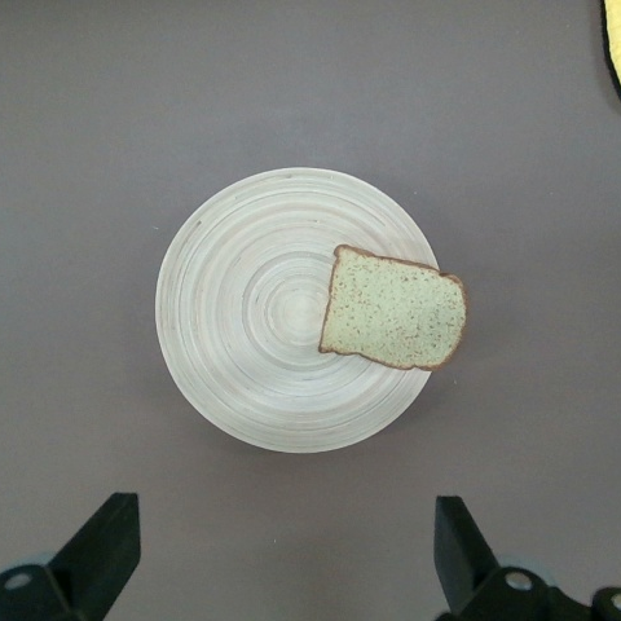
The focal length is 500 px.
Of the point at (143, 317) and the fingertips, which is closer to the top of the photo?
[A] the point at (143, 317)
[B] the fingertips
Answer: A
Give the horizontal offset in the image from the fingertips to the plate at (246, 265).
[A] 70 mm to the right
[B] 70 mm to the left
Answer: B
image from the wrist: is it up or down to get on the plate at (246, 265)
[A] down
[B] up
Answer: B
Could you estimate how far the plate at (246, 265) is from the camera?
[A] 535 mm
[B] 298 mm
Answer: A
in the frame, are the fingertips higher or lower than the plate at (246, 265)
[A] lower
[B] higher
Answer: A
